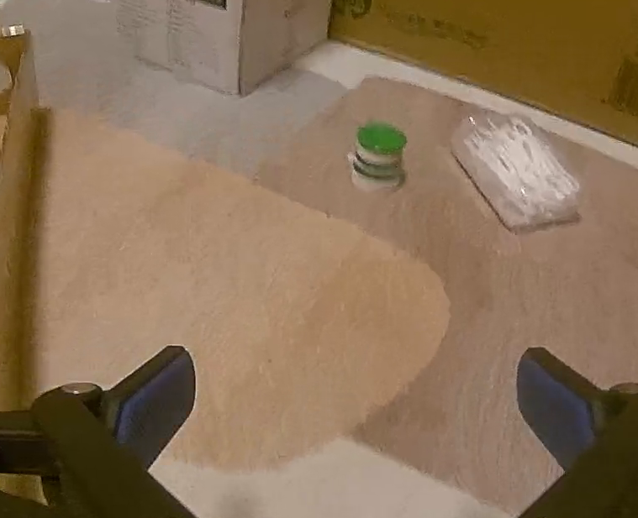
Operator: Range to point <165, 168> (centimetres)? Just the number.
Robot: 36.9
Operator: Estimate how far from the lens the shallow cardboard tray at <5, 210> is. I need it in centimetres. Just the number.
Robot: 26.4
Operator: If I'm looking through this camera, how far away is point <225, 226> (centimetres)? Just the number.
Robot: 34.0
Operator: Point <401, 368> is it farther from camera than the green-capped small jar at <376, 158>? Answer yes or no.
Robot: No
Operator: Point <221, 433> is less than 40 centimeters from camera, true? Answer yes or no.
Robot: Yes
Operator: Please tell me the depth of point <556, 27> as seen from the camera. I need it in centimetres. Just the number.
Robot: 42.7
